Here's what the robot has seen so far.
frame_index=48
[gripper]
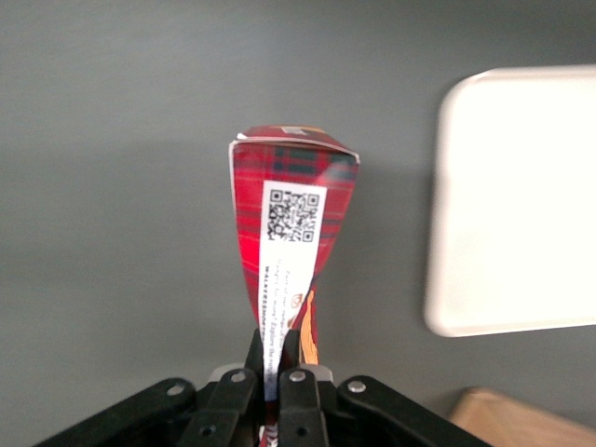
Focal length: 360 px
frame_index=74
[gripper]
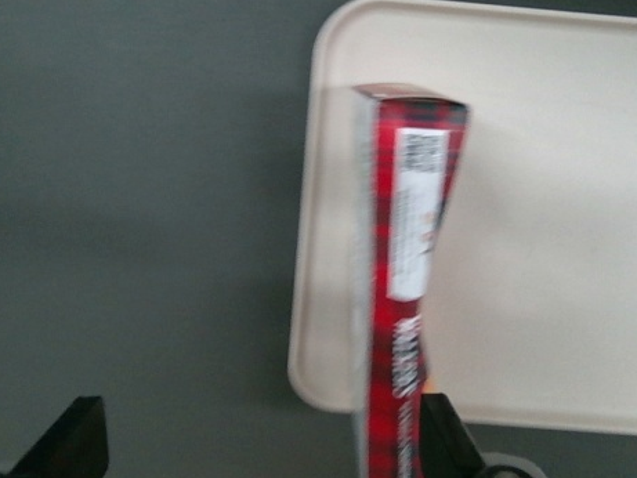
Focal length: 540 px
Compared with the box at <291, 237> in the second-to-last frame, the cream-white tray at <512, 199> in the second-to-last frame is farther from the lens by 0.237 metres.
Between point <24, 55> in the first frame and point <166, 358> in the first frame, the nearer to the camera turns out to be point <24, 55> in the first frame.
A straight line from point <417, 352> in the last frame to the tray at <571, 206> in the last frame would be 0.157 metres long.
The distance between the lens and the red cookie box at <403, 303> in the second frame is 0.238 metres.
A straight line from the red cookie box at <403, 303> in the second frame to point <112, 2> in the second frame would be 0.230 metres long.
